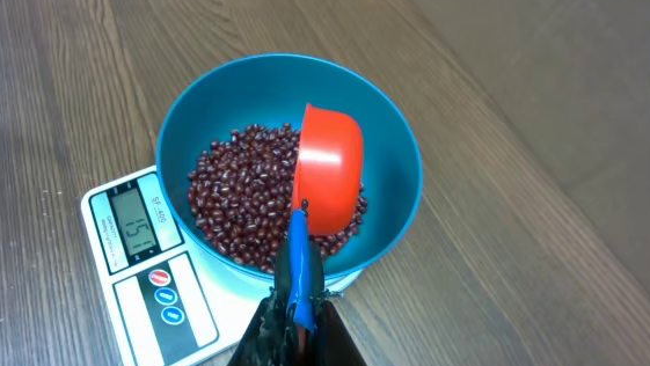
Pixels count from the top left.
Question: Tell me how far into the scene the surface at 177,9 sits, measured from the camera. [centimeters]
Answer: About 42.2cm.

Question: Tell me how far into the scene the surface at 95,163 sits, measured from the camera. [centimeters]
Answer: About 31.2cm.

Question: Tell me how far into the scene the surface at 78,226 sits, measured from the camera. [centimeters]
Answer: About 28.5cm.

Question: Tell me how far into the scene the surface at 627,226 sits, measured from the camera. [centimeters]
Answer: About 36.5cm.

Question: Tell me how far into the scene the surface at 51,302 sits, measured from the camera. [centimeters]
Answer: About 25.6cm.

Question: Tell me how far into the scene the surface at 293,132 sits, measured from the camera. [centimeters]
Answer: About 31.2cm.

